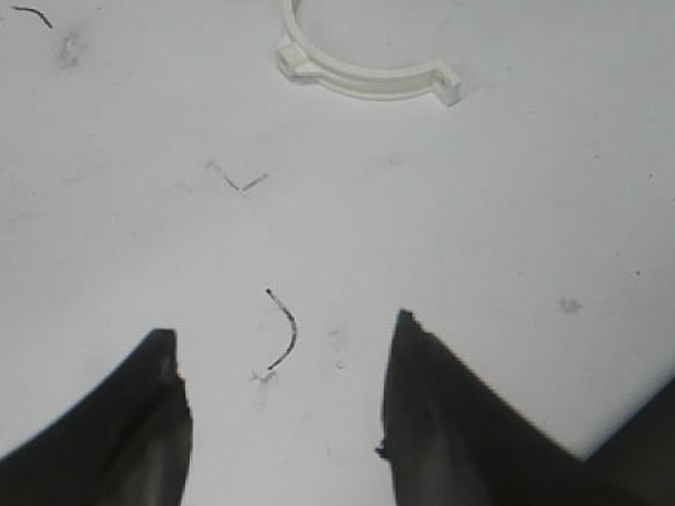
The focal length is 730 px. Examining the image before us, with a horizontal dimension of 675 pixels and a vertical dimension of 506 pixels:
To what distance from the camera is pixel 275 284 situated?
36.7 centimetres

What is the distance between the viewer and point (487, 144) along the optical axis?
410 millimetres

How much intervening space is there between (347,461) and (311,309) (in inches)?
2.90

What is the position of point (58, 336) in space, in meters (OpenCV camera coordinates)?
(-0.135, 0.040, 0.350)

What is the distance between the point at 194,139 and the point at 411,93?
127mm

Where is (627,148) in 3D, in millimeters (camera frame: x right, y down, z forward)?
(158, -58, 411)

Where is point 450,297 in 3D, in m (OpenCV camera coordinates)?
(0.055, 0.022, 0.366)

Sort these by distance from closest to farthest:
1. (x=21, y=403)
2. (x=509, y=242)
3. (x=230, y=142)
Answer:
1. (x=21, y=403)
2. (x=509, y=242)
3. (x=230, y=142)

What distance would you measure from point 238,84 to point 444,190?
5.42 inches

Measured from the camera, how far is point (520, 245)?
1.247 ft

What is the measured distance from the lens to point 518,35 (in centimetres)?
45.0

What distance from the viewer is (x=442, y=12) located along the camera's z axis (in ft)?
1.504

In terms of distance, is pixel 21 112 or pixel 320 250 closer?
pixel 320 250

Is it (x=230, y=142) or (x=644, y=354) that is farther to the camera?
(x=230, y=142)

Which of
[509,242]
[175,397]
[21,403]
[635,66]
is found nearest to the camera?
[175,397]

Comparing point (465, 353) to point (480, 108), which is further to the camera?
point (480, 108)

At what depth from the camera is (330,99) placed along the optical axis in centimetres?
42.4

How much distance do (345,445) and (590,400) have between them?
112 millimetres

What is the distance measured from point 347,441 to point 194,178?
162mm

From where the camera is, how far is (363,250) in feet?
1.238

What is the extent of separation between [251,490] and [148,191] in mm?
166

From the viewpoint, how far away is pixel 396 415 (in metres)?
0.116

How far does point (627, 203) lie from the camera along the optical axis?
1.292 feet
